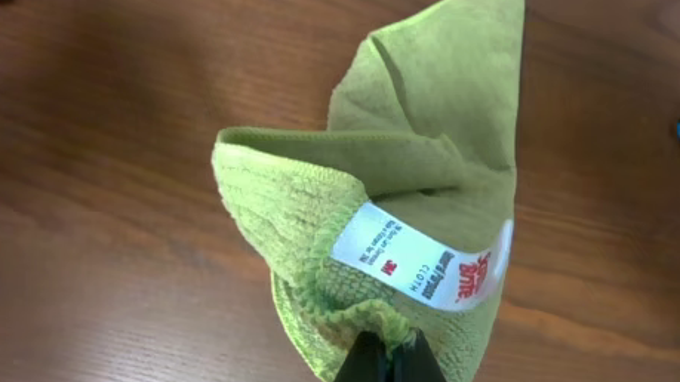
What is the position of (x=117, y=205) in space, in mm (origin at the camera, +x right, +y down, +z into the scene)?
(-138, 9, 316)

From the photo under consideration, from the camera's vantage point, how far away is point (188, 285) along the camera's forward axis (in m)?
0.31

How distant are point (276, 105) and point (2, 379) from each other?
229mm

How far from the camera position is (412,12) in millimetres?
340

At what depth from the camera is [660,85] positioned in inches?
13.06

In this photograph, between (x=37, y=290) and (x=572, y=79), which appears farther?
(x=572, y=79)

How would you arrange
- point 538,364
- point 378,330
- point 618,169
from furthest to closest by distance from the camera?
point 618,169 > point 538,364 > point 378,330

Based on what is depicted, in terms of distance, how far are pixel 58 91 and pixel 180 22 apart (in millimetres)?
89

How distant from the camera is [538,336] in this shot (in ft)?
0.99

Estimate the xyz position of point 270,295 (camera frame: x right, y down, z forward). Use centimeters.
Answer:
(-4.3, 6.5, 30.6)

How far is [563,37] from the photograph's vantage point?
338 mm

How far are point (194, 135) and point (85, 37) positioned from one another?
10.0 centimetres

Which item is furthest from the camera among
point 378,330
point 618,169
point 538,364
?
point 618,169

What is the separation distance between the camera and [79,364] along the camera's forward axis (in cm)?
30.0

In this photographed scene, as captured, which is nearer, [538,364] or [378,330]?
[378,330]

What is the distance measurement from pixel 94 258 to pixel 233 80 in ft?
0.47

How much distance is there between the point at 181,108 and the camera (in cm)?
32.8

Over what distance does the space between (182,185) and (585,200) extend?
0.884ft

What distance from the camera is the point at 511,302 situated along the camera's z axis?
12.00 inches

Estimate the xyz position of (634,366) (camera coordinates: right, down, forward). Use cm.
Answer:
(19.5, 11.6, 29.7)

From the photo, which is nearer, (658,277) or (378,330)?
(378,330)

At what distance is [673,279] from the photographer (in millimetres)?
307
